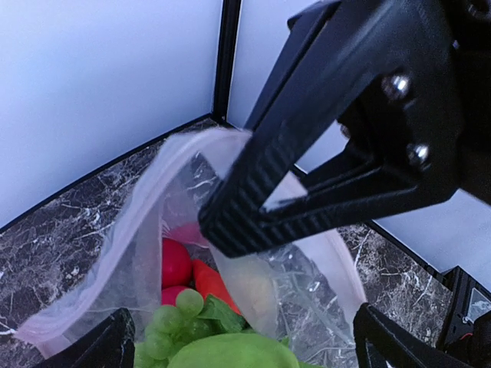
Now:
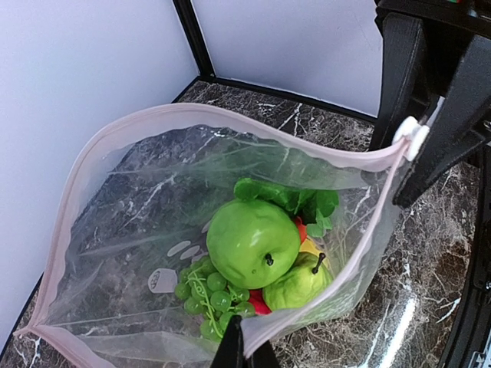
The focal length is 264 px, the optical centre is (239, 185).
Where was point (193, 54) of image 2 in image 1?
[214, 90]
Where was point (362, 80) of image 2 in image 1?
hidden
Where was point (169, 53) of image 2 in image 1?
[193, 79]
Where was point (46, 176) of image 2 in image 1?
[21, 148]
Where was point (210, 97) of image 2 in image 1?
hidden
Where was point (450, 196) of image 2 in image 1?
[420, 313]
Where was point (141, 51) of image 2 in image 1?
[168, 65]
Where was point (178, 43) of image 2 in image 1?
[205, 73]
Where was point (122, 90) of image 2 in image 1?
[133, 96]
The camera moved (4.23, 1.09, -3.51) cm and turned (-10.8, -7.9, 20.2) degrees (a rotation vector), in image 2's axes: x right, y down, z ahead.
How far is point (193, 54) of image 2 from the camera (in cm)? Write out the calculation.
Match in image 1: (214, 90)
Lens distortion: too large to triangulate
Depth ≈ 65.3 cm
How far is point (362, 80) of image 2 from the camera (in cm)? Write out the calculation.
Match in image 1: hidden, so can't triangulate
Depth ≈ 48.6 cm
